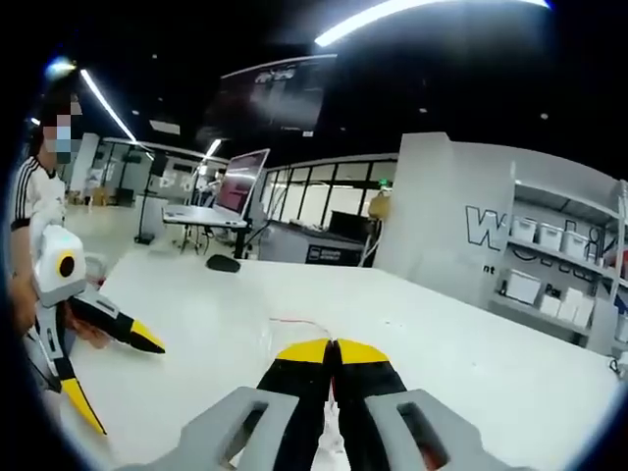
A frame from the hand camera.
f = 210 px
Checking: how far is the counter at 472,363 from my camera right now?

28.9cm

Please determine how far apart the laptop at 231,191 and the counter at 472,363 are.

87.9cm

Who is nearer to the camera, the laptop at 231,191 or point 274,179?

The laptop at 231,191

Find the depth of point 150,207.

253.3cm

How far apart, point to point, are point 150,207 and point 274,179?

408.3cm

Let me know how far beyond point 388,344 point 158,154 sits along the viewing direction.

190.3cm

